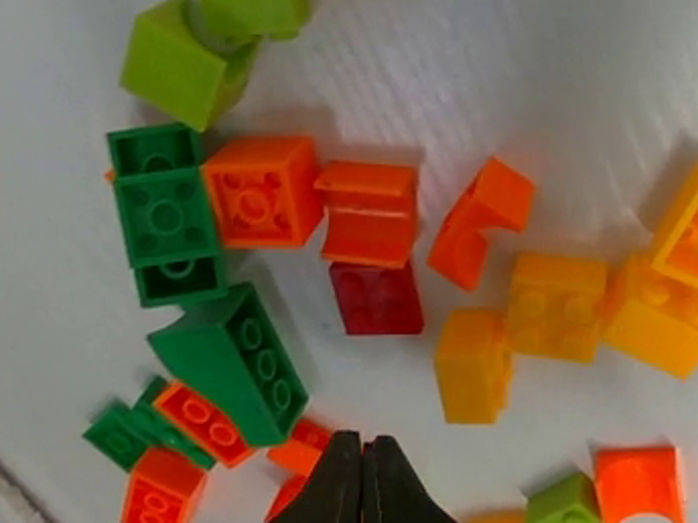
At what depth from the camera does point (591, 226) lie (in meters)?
0.137

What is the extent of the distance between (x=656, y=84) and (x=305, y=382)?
0.310 ft

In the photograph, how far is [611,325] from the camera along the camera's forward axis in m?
0.132

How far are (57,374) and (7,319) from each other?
18mm

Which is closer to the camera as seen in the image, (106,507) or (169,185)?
(169,185)

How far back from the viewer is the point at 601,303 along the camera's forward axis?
13.5cm

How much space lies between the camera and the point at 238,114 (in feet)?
0.483

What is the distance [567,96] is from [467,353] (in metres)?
0.048

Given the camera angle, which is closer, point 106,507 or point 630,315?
point 630,315

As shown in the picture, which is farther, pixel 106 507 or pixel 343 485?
pixel 106 507

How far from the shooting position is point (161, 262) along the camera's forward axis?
0.142 meters

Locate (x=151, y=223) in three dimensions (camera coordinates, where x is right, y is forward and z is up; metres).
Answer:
(-0.035, 0.142, 0.006)

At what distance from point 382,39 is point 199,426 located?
0.097m

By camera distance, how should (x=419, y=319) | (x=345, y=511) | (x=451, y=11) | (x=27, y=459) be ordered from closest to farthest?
(x=345, y=511) < (x=451, y=11) < (x=419, y=319) < (x=27, y=459)

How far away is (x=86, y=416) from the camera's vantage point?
8.14 inches

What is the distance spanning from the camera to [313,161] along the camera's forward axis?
14.4 centimetres

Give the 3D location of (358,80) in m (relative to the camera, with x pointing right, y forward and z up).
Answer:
(0.002, 0.137, 0.030)

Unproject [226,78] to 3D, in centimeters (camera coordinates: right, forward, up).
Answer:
(-2.0, 13.2, 2.9)

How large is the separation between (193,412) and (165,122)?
0.065m

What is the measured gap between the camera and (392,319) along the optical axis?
15.6 centimetres

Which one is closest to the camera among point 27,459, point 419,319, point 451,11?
point 451,11

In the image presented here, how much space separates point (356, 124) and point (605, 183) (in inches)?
1.71

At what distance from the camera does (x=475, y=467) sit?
0.570 feet
